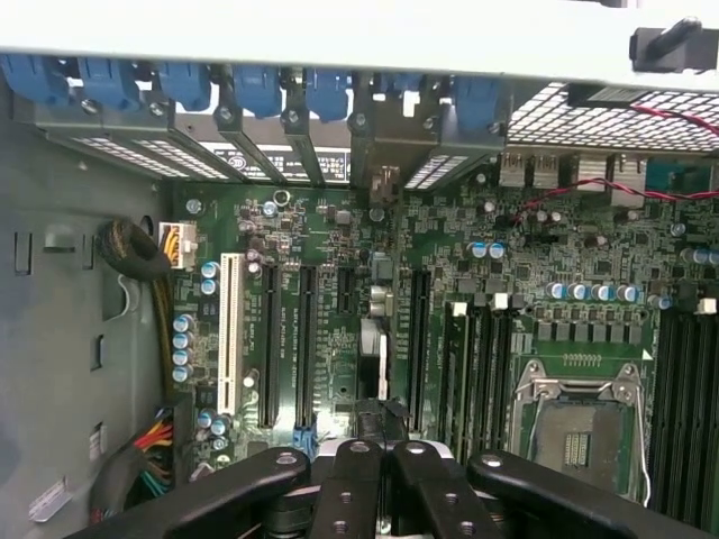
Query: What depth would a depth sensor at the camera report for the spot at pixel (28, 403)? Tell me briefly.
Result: Estimated at 147 mm.
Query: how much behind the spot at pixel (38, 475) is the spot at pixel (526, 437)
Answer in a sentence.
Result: The gap is 97 mm.
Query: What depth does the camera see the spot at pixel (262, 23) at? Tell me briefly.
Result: Somewhere near 91 mm.
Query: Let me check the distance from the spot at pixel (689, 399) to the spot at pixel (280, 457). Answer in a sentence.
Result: My estimate is 259 mm.
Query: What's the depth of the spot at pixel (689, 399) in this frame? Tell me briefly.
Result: About 252 mm from the camera.
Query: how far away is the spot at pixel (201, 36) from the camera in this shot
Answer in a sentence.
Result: It's roughly 91 mm from the lens.
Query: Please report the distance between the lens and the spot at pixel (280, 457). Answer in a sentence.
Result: It's about 100 mm away.
